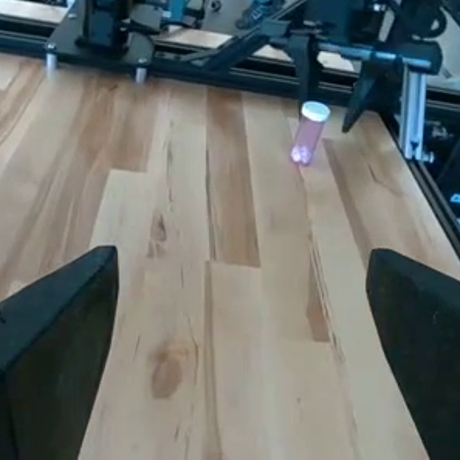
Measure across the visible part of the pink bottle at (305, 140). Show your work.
Real span ≈ 6.6 cm
Edges: (298, 163), (318, 102)
Span in pixels = √((318 − 298)² + (163 − 102)²) = 64 px
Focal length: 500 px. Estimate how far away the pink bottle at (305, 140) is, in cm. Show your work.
Depth = focal length × real span ÷ span in pixels = 500 × 6.6 ÷ 64 = 51.6 cm
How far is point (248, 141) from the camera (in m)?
0.538
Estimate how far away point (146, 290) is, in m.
0.353
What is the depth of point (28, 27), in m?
0.637
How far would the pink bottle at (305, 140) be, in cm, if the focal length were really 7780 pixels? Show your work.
Depth = focal length × real span ÷ span in pixels = 7780 × 6.6 ÷ 64 = 802.3 cm
